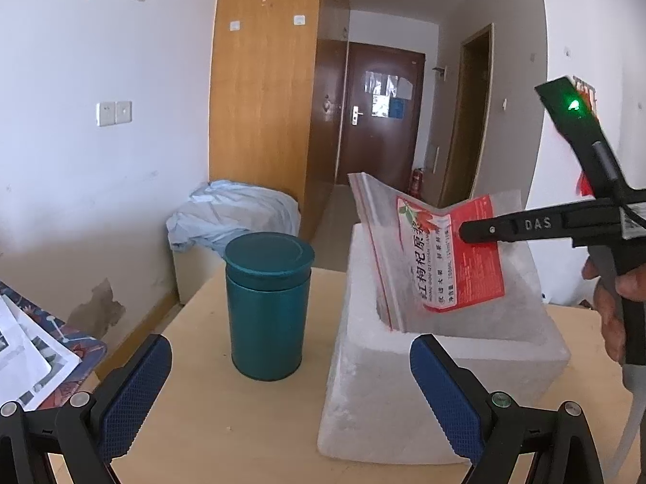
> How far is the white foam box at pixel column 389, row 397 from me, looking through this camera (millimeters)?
166 millimeters.
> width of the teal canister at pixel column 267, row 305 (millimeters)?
77 millimeters.
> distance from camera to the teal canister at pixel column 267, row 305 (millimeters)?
260 millimeters.
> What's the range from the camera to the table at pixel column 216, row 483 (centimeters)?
19.2 centimeters.
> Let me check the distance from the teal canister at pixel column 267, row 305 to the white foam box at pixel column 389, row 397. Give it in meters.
0.134 meters.
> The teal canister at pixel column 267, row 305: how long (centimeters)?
16.4 centimeters.
